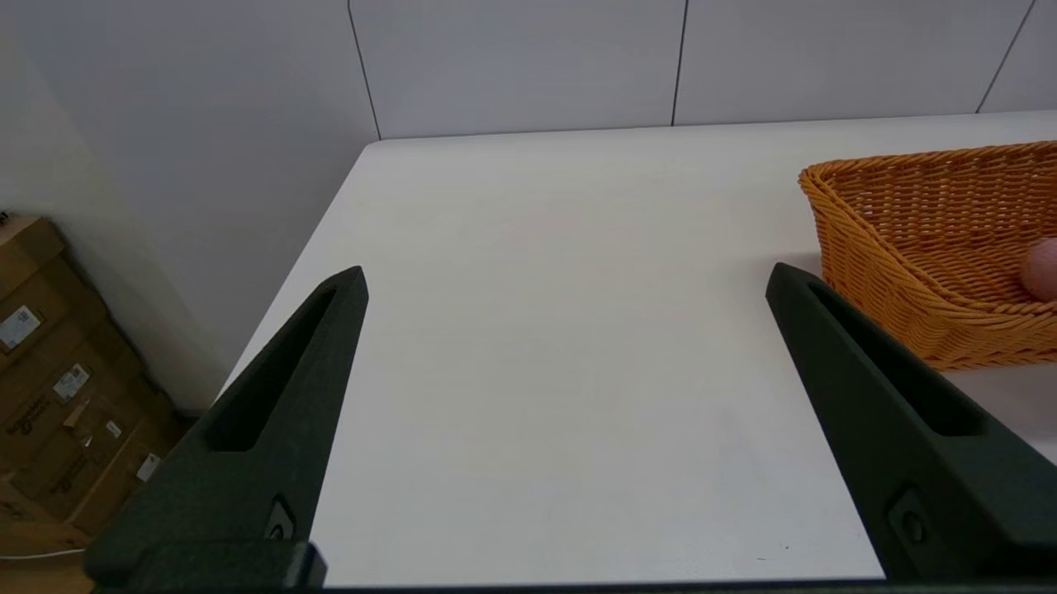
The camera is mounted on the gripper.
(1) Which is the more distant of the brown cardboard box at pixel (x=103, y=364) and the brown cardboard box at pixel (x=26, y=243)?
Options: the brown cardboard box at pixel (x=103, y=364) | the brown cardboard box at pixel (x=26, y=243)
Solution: the brown cardboard box at pixel (x=103, y=364)
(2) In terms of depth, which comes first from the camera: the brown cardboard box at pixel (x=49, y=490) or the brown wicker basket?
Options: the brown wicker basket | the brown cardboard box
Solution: the brown wicker basket
